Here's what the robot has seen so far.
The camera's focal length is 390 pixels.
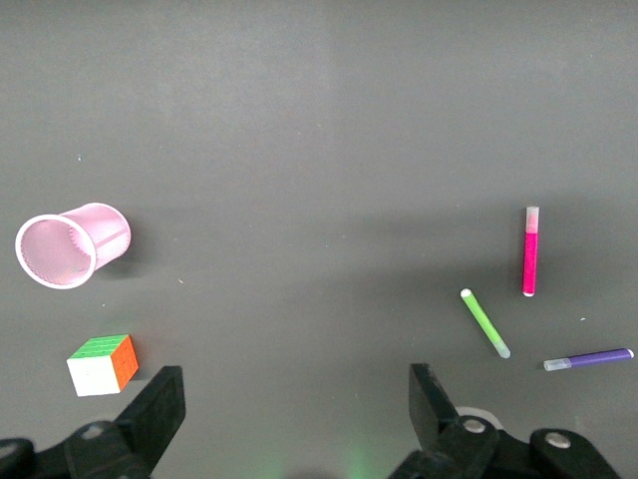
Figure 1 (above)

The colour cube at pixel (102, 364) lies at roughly fifty-two centimetres from the camera.
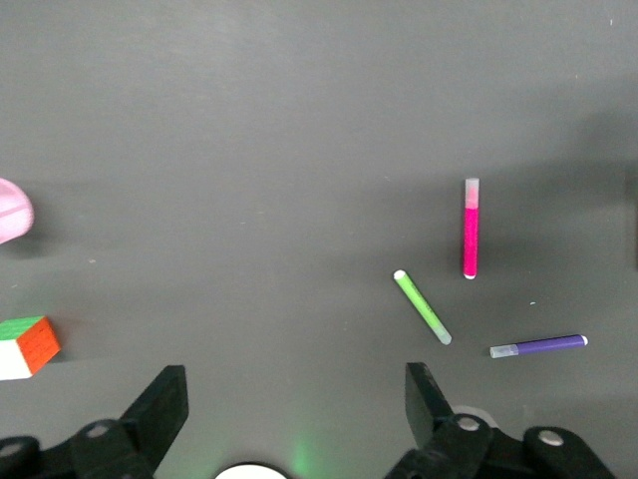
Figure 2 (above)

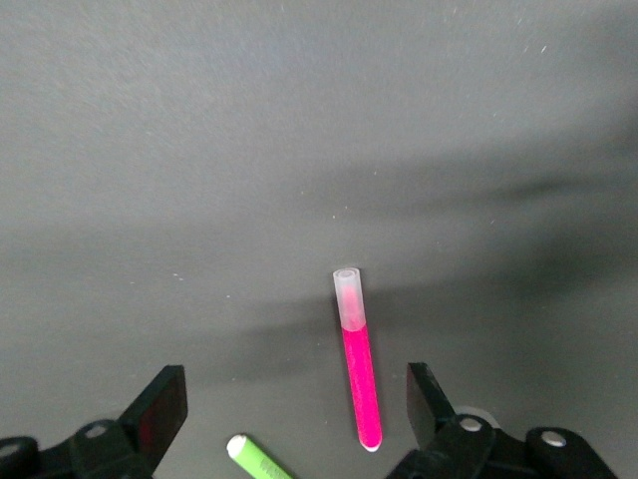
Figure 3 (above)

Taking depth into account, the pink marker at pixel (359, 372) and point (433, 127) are fifteen centimetres apart.
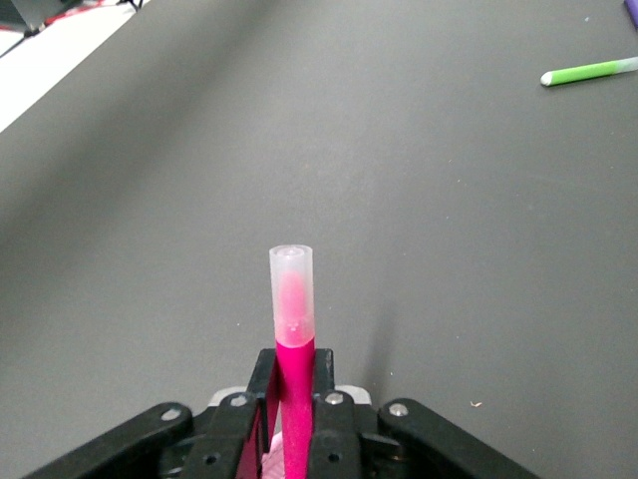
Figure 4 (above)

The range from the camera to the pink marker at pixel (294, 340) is fourteen centimetres.
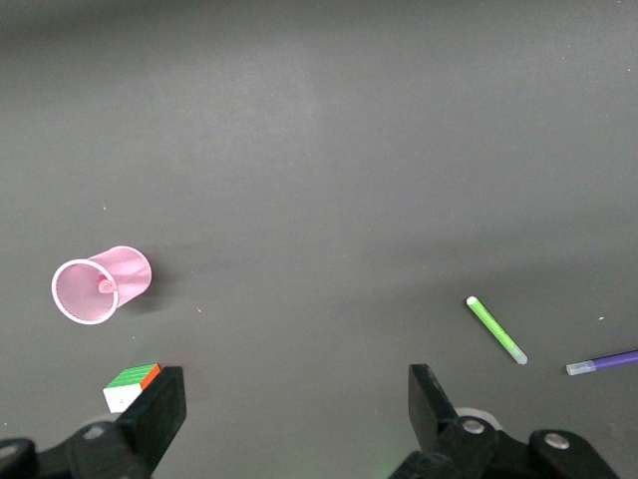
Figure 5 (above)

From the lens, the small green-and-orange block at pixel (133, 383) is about fifty-seven centimetres away.
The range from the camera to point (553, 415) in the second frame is fifty-nine centimetres.
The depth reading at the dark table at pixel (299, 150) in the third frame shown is twenty-one centimetres.
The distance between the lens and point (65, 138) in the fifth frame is fifty-six centimetres.
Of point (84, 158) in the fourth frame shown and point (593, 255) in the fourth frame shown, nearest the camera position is point (593, 255) in the fourth frame shown.
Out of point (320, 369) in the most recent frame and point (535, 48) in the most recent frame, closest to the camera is point (535, 48) in the most recent frame.
